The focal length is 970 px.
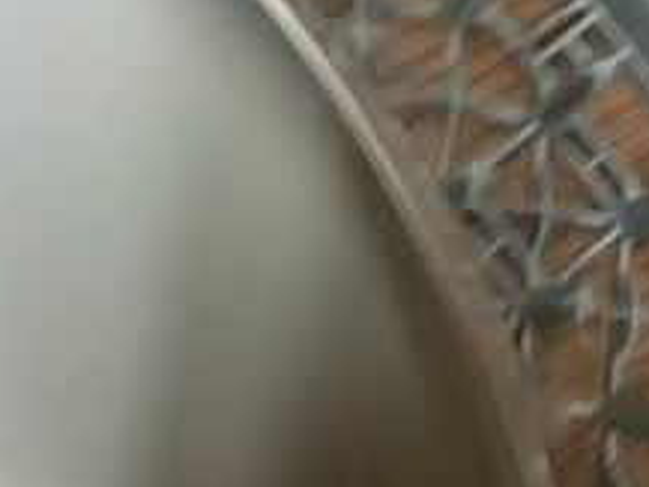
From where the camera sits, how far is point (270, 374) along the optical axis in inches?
5.07

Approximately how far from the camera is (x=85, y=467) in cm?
14.5

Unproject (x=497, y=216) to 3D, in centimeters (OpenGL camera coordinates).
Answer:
(6.9, 1.1, -37.9)

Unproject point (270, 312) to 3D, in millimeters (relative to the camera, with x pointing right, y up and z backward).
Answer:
(-6, -9, -127)

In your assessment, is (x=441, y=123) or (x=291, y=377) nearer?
(x=291, y=377)

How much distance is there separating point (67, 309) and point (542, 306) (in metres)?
0.26

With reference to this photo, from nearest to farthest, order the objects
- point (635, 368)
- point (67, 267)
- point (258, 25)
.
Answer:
point (258, 25)
point (67, 267)
point (635, 368)

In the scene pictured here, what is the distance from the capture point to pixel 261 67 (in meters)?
0.12

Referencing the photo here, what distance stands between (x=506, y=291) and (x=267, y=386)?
0.26 m

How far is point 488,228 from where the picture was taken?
37.8 cm

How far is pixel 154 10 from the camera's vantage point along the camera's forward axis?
0.12 metres

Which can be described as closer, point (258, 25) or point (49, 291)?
point (258, 25)

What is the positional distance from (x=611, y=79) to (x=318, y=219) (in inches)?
11.67

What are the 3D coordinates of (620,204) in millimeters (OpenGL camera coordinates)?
(118, 16, -377)

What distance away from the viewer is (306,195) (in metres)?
0.12

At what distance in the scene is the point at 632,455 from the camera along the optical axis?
36.1 centimetres

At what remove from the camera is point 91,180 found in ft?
0.44

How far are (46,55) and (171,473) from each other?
2.23 inches

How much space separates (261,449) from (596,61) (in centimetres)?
29.7

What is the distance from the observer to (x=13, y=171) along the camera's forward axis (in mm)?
137

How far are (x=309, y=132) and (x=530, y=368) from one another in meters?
0.27

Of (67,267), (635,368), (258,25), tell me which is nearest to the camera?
(258,25)
